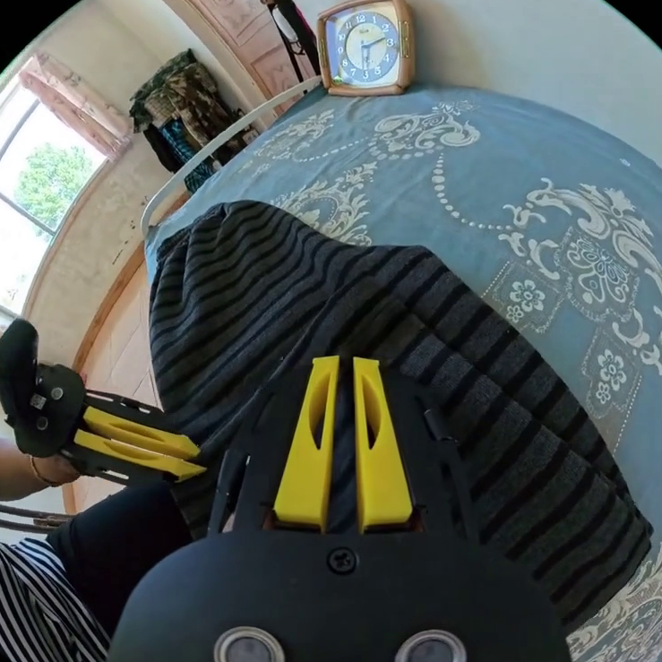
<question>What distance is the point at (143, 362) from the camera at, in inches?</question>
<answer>63.6</answer>
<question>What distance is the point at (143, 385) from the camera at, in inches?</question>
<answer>58.8</answer>
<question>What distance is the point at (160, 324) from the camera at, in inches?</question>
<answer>14.7</answer>
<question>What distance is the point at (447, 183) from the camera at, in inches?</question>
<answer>13.1</answer>
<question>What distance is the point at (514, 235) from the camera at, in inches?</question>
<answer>10.0</answer>
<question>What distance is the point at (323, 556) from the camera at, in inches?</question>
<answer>1.5</answer>
